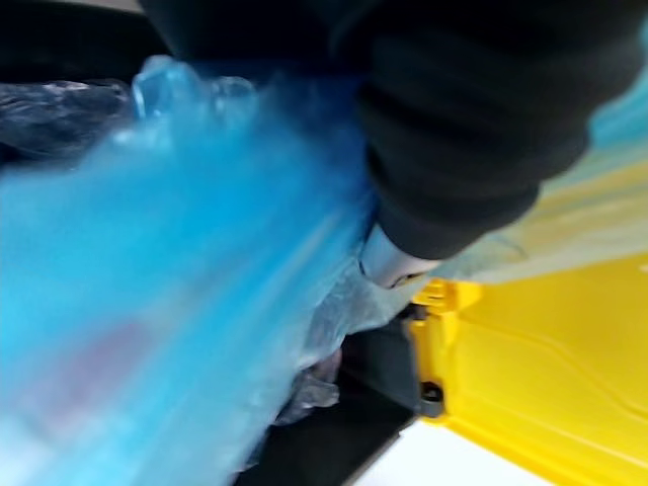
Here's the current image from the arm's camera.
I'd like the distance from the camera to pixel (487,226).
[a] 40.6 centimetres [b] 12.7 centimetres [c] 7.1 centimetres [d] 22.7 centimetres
[c] 7.1 centimetres
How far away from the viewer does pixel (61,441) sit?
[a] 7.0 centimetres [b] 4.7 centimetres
[a] 7.0 centimetres
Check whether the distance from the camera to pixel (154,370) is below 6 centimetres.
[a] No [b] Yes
[a] No
